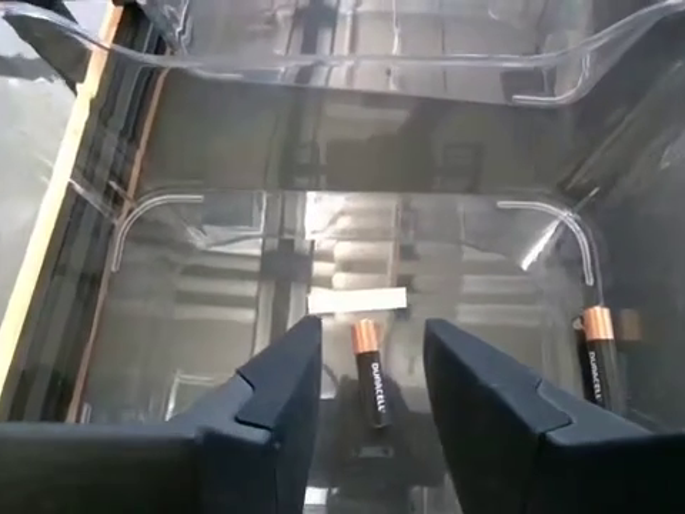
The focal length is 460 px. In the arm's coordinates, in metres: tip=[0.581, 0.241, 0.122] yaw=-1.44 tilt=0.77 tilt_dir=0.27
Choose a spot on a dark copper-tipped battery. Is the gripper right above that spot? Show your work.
Dark copper-tipped battery: at (370, 380)
Where the gripper would land: (388, 399)
Gap right in the picture ≈ -0.008 m
Gap up in the picture ≈ 0.008 m
Picture right, in the arm's axes = (cos(yaw), sin(yaw)) = (cos(-1.44), sin(-1.44)) = (0.130, -0.991)
Picture up, in the arm's axes = (-sin(yaw), cos(yaw)) = (0.991, 0.130)
Move = gap right × picture right + gap up × picture up = -0.008 × (0.130, -0.991) + 0.008 × (0.991, 0.130) = (0.007, 0.009) m
New position = tip + move = (0.581, 0.241) + (0.007, 0.009) = (0.588, 0.250) m
Length of the move = √(0.007² + 0.009²) = 0.011 m
Lined up (within 0.02 m)? 0.011 < 0.02, so yes
